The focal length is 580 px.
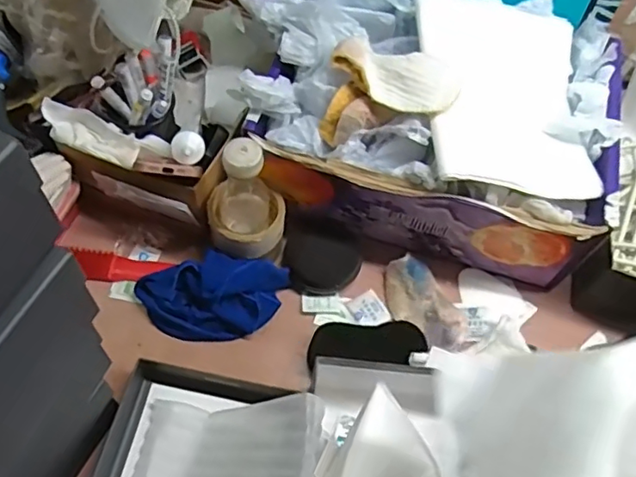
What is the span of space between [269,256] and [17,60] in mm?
394

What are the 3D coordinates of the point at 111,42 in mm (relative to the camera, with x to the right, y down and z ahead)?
(-255, -241, 704)

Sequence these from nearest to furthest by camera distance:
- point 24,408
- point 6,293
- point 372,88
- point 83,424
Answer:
point 6,293 → point 24,408 → point 83,424 → point 372,88

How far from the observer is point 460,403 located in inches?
17.03

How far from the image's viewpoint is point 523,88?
2.189 ft

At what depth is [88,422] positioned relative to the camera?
1.773ft

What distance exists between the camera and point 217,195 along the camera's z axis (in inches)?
26.67

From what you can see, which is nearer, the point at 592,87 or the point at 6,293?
the point at 6,293

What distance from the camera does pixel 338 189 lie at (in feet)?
2.190

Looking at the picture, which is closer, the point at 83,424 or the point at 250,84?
the point at 83,424

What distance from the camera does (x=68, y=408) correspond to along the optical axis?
0.488 metres

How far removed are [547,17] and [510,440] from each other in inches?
20.76

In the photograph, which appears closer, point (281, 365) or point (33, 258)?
point (33, 258)

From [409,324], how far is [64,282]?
38.7 centimetres

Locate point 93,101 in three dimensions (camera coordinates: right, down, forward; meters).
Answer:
(-0.279, -0.171, 0.709)

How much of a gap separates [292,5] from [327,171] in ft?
0.710

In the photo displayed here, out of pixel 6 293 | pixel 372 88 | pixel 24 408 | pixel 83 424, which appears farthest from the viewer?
pixel 372 88

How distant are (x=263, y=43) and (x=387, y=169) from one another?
293 millimetres

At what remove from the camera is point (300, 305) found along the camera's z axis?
0.689 meters

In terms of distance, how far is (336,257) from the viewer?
2.350 feet

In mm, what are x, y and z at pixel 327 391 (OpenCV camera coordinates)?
(10, 167, 632)

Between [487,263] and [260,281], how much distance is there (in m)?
0.275

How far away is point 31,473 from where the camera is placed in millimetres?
476
